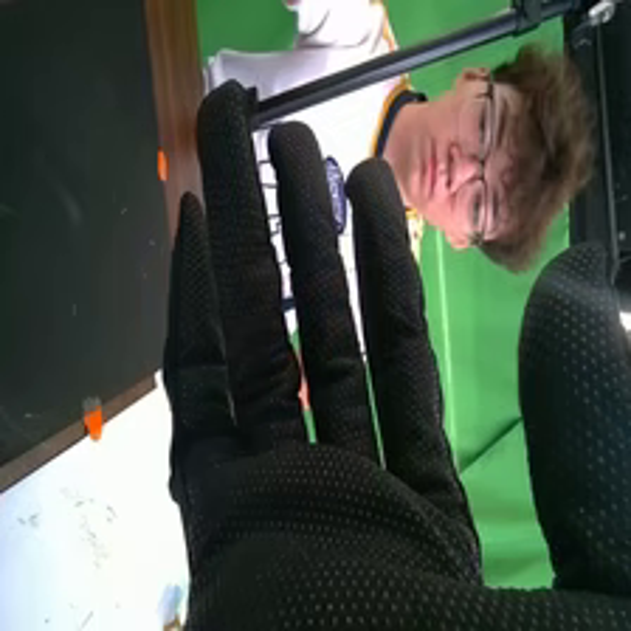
| the surface at <54, 404> observed depth | 190 mm |
| the surface at <66, 370> range from camera | 199 mm |
| range to the surface at <136, 60> | 291 mm |
| the surface at <494, 511> depth estimate | 1199 mm |
| distance the surface at <66, 370> to the surface at <136, 60> | 178 mm |
